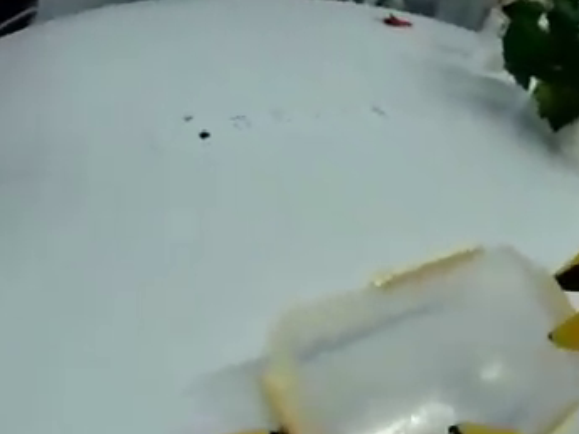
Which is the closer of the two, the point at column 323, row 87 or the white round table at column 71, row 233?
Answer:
The white round table at column 71, row 233.
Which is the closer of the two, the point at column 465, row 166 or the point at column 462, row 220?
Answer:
The point at column 462, row 220.
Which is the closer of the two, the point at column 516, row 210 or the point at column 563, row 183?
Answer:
The point at column 516, row 210.
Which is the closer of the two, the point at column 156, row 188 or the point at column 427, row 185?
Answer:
The point at column 156, row 188.
